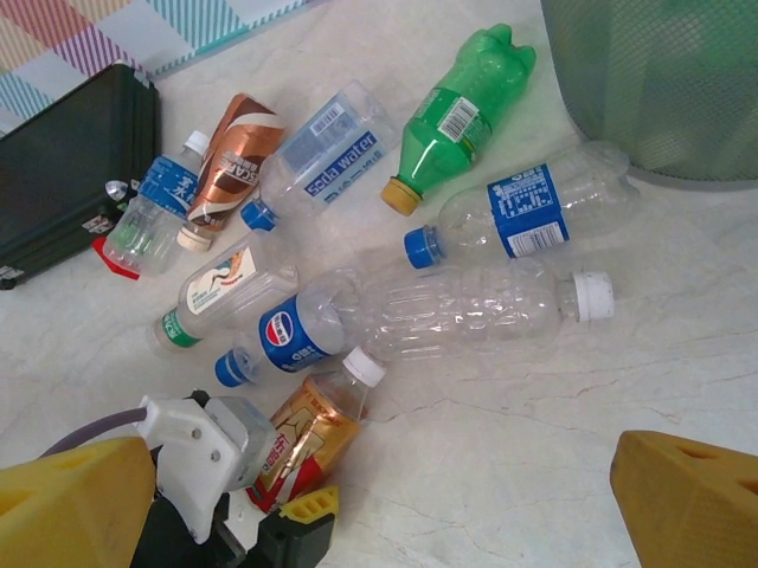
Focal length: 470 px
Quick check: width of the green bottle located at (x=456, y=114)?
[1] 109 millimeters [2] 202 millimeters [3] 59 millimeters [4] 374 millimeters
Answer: [3] 59 millimeters
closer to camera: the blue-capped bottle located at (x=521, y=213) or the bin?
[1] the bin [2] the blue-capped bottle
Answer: [1] the bin
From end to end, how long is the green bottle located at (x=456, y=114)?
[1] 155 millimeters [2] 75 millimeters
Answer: [1] 155 millimeters
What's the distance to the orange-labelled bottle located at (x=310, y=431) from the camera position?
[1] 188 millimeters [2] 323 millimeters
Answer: [2] 323 millimeters
